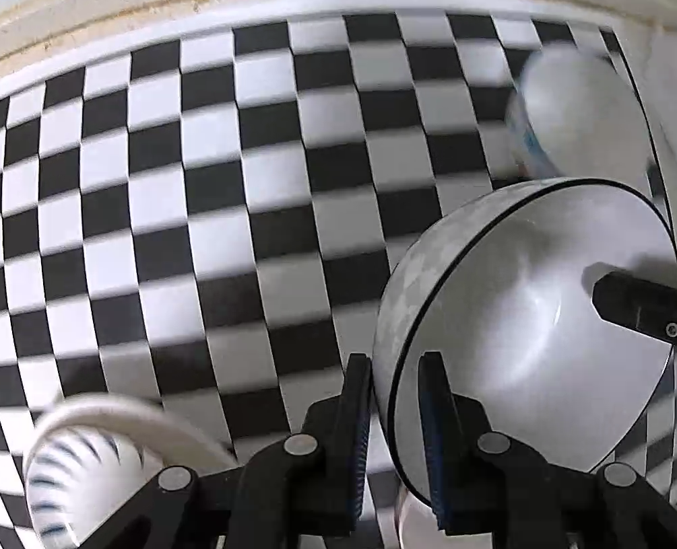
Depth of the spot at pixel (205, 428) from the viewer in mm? I'd say 289 millimetres.
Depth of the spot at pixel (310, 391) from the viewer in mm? I'd say 292 millimetres.
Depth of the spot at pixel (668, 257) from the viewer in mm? I'd say 113 millimetres.
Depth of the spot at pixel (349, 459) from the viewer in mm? I'd say 80 millimetres.
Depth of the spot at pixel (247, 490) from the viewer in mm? I'd say 66 millimetres.
